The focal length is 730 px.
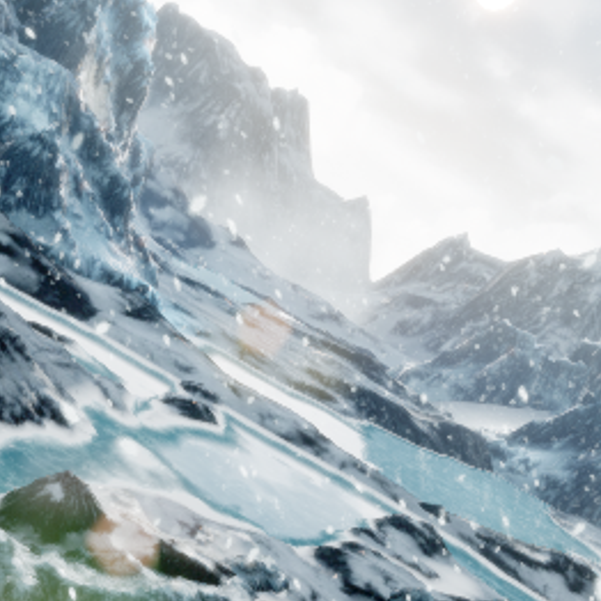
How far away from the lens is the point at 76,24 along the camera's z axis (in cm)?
3657

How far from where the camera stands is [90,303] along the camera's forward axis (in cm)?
1686

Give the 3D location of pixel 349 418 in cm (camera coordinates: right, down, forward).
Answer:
(158, 416, 2521)

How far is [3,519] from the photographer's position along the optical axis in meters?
6.01

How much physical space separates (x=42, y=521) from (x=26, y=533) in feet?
0.63

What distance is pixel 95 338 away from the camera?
1570cm

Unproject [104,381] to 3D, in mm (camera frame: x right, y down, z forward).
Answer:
(-3382, 1416, 12162)

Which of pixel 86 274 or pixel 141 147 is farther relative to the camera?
pixel 141 147

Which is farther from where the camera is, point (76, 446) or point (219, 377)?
point (219, 377)

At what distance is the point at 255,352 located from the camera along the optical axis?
2556 centimetres

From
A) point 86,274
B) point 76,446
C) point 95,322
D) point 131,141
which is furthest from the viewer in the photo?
point 131,141

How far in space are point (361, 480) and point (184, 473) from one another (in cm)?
634

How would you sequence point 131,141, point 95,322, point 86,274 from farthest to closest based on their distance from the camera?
1. point 131,141
2. point 86,274
3. point 95,322

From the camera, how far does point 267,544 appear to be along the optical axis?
8968 mm

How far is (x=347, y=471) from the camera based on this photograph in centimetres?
1646

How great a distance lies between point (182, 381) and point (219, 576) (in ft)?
30.0

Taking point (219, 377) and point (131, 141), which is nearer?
point (219, 377)

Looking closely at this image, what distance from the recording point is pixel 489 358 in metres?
52.6

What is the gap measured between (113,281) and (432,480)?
12227 millimetres

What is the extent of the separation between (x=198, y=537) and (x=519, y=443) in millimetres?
33595

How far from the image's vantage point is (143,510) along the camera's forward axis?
7.93 meters

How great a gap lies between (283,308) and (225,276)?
7.07 metres

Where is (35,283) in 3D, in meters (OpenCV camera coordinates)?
(-5.91, -0.34, 15.89)
